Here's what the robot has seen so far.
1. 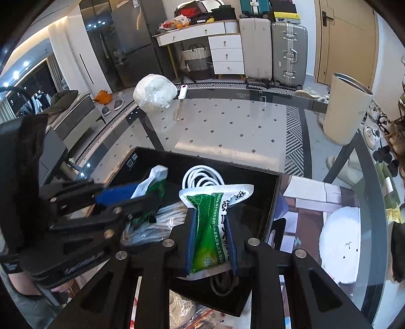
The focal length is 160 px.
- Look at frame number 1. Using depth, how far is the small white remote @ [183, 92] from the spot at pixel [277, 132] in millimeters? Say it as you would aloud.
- Three hundred eight millimetres
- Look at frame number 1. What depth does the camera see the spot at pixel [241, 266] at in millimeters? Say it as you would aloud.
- Sixty-seven millimetres
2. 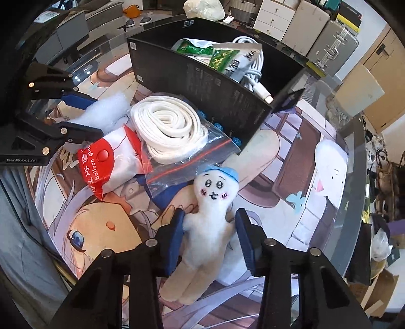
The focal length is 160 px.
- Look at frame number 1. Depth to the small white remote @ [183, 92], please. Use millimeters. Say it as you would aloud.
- Four hundred eighteen millimetres
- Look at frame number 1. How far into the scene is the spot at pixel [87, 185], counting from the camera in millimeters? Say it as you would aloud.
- One hundred twenty-seven millimetres
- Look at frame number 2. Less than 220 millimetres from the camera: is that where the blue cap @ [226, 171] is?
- Yes
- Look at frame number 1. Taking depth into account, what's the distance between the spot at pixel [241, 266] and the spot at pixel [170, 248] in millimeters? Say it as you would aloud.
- Thirty-eight millimetres
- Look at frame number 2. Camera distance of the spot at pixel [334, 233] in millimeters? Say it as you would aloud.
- One hundred forty-two millimetres
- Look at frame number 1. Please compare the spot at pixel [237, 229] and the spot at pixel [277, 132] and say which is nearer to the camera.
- The spot at pixel [237, 229]
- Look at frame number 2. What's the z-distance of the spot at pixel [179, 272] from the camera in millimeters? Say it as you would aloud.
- Ninety-nine millimetres
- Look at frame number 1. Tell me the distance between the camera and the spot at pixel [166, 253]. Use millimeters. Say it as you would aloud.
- Seventy millimetres
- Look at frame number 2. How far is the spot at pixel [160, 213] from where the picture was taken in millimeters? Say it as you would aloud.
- One hundred twenty-six millimetres
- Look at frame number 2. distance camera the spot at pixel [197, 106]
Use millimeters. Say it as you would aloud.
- One hundred thirty-three millimetres
